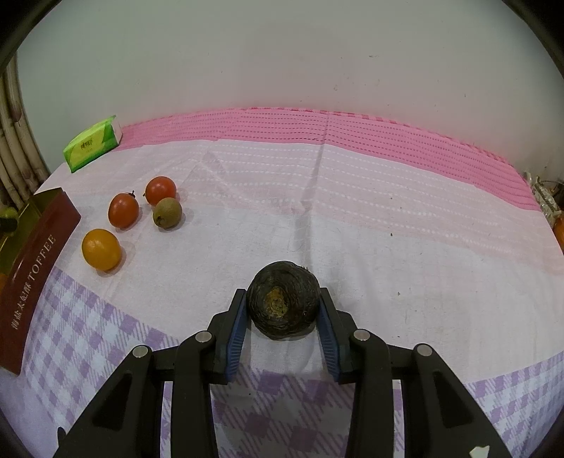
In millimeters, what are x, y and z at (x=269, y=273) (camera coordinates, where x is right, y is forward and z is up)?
(-6, 111, -18)

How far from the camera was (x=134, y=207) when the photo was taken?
0.553 feet

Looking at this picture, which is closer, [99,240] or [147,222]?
[99,240]

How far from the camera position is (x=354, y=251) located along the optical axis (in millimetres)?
148

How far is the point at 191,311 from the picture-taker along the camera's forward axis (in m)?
0.12

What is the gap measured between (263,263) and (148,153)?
0.28 meters

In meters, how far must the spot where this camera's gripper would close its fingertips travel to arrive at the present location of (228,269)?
0.04

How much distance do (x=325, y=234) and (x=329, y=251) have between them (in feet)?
0.05

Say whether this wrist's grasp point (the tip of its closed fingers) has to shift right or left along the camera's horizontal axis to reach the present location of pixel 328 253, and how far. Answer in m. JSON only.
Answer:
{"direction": "right", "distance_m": 0.032}

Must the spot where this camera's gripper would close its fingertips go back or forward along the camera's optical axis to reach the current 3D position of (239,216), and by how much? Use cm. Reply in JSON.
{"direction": "forward", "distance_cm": 4.5}

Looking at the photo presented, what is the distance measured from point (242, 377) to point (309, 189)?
0.527 ft

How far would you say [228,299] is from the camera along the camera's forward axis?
128 mm

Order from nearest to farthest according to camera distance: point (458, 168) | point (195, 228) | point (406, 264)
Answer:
point (406, 264) < point (195, 228) < point (458, 168)

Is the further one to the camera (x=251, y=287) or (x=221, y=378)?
(x=251, y=287)

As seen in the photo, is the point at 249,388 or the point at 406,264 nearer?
the point at 249,388

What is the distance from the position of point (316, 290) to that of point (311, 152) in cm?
18.2

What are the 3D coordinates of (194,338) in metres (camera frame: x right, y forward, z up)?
(-0.034, 0.075, -0.039)

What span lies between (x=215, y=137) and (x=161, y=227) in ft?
0.59

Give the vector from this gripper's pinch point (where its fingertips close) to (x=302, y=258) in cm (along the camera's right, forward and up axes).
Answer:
(1.3, 1.6, 2.3)

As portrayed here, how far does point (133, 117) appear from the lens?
39.8cm

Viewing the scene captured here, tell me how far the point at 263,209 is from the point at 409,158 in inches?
8.48

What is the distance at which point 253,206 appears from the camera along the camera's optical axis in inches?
7.11

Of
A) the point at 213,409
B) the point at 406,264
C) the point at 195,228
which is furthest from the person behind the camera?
the point at 195,228

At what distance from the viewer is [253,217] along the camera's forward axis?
172mm

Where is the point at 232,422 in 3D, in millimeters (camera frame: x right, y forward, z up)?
(-25, 81, -95)

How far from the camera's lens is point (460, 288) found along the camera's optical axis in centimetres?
12.2

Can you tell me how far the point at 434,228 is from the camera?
6.34 inches
